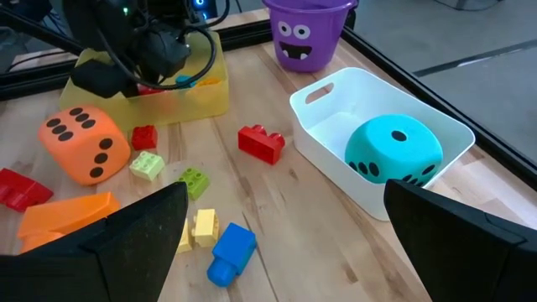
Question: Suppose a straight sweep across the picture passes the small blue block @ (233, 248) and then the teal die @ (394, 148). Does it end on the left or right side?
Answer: Right.

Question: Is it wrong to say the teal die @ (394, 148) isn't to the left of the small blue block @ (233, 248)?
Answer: No.

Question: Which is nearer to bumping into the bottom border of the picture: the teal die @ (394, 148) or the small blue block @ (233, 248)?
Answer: The small blue block.

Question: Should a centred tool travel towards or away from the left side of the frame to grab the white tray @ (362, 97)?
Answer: Away from.

